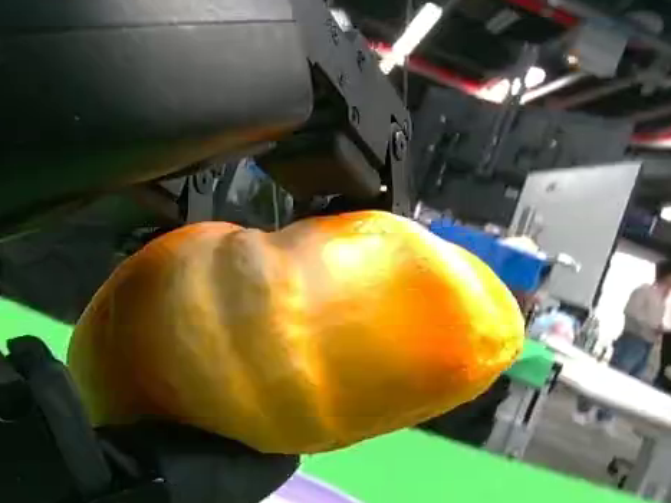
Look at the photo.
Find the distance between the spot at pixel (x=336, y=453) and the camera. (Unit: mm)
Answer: 448 mm
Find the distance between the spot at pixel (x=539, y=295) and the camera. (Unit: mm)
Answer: 1270 mm
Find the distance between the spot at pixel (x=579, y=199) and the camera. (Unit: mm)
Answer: 1500 mm
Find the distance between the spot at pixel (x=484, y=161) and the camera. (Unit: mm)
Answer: 2407 mm
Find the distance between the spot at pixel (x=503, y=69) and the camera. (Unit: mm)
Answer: 5574 mm
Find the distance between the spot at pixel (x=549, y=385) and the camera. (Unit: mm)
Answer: 1059 mm
